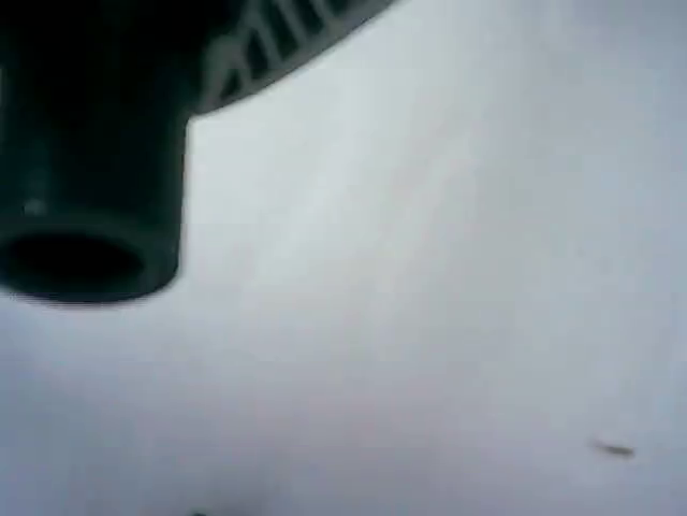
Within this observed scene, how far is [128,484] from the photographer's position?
0.686 feet

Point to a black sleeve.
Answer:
(91,205)

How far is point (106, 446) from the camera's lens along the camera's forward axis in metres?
0.207

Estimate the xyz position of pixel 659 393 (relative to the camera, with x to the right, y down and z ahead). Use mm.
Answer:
(143, 64, 217)

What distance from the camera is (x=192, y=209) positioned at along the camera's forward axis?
198 mm

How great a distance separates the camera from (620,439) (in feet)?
0.716

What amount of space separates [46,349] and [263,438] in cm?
9.7

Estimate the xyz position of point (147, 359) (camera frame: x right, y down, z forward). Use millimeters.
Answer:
(-79, 45, 204)

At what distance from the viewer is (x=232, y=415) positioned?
0.208 m

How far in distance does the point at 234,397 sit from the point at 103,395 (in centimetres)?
5.4

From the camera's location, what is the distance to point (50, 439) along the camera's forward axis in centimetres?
20.6

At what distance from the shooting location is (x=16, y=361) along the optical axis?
0.201 meters

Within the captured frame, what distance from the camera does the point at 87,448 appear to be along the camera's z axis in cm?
20.7

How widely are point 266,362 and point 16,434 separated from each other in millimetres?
109

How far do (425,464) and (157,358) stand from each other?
12.4 centimetres
